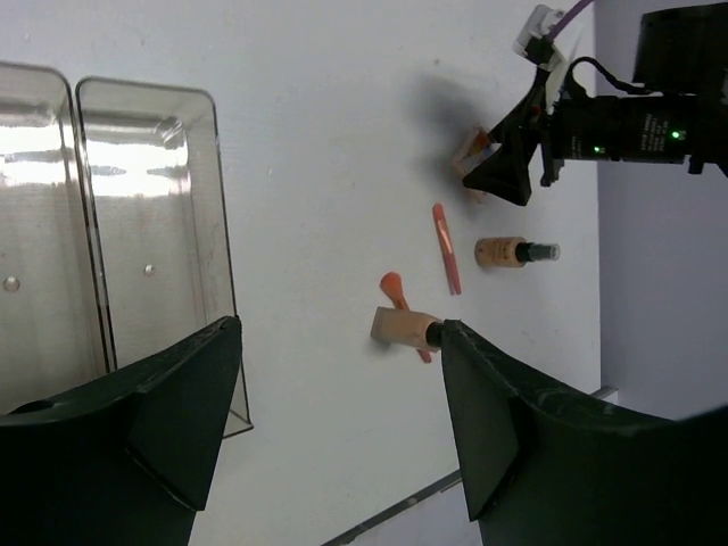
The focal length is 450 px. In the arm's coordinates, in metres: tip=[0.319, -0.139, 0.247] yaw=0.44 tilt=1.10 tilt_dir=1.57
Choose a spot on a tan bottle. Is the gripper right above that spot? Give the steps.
Tan bottle: pixel (504, 250)
Going straight down, the gripper lands at: (153, 313)
Error right in the picture: about 0.367 m
Error up in the picture: about 0.067 m
Picture right, in the arm's axes = (cos(yaw), sin(yaw)) = (cos(0.44), sin(0.44)) = (0.905, 0.426)
Picture up, in the arm's axes = (-sin(yaw), cos(yaw)) = (-0.426, 0.905)
Move = error right * picture right + error up * picture up = 0.367 * (0.905, 0.426) + 0.067 * (-0.426, 0.905) = (0.304, 0.217) m
New position = tip + move = (0.319, -0.139) + (0.304, 0.217) = (0.623, 0.078) m
Distance to move = sqrt(0.304^2 + 0.217^2) = 0.374 m
Lined up (within 0.02 m)? 0.374 >= 0.02, so no
